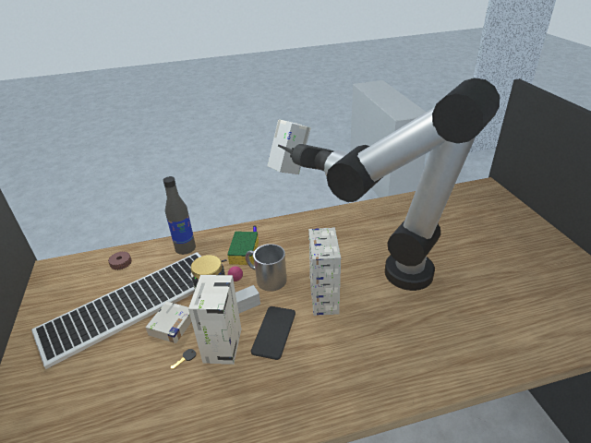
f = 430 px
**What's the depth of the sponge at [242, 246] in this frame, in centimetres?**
~119.2 centimeters

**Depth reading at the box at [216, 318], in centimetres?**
~84.4 centimeters

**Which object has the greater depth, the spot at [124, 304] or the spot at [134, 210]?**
The spot at [134, 210]

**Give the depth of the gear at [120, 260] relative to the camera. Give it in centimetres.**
~119.2 centimeters

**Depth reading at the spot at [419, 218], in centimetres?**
~97.7 centimeters

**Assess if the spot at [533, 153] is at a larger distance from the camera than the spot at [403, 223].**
Yep

